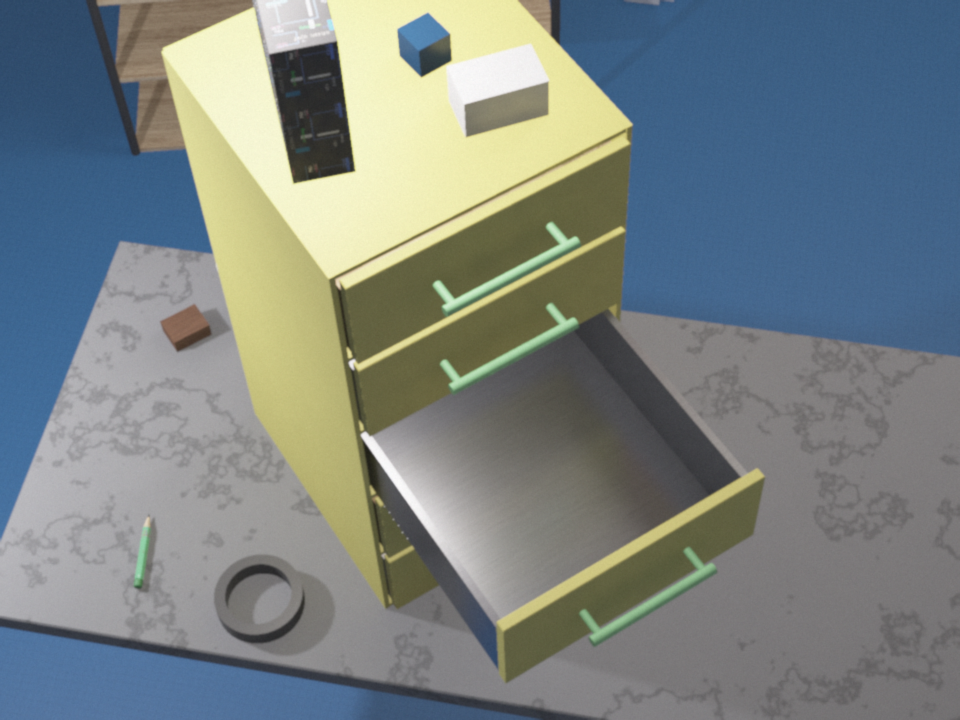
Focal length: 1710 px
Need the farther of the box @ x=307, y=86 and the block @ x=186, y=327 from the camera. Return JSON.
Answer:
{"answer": "block"}
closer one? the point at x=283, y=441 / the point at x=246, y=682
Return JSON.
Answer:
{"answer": "point at x=283, y=441"}
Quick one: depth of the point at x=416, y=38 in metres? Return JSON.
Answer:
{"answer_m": 1.55}
